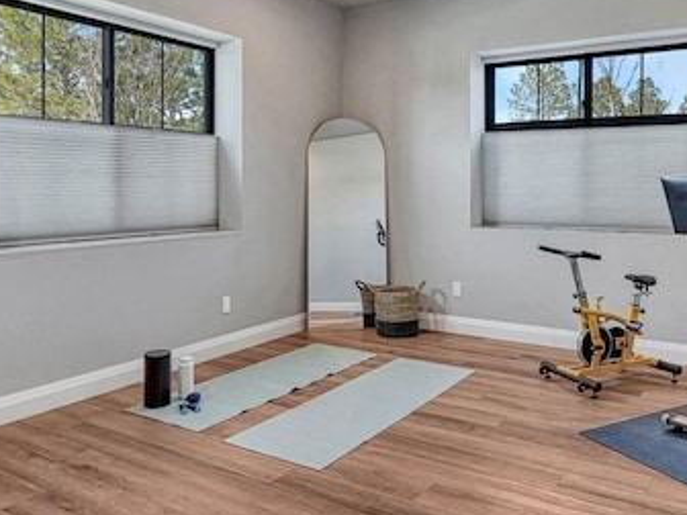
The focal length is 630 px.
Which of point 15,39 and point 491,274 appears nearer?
point 15,39

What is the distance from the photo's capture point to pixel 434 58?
17.2ft

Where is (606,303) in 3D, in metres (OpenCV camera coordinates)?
(1.98, 0.33, 4.60)

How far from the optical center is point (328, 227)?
5.60 metres

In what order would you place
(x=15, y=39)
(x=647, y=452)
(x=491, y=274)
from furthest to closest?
(x=491, y=274) > (x=15, y=39) > (x=647, y=452)

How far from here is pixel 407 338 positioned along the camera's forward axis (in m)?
5.22

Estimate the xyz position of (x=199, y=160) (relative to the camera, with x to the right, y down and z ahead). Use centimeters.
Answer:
(-109, -76, 482)

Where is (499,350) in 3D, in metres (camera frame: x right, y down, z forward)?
(1.21, 0.70, 4.81)

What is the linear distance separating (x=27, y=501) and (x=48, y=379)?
3.77 ft

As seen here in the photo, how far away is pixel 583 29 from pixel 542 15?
0.36m

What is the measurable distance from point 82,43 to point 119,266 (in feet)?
4.74

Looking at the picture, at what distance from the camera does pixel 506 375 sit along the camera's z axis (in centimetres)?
420

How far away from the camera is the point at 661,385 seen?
12.9 ft

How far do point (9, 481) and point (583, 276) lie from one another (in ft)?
12.5

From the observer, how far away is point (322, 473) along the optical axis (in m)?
2.85

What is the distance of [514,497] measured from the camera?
2584 mm

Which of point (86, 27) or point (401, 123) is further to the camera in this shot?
point (401, 123)

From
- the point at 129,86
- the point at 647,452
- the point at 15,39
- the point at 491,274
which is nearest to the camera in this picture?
the point at 647,452

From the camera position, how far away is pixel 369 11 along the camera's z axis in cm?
559

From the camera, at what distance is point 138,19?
4.20 metres

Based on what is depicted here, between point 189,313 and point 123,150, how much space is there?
121 cm

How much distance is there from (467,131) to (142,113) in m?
2.54

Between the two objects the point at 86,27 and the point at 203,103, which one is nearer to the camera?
the point at 86,27
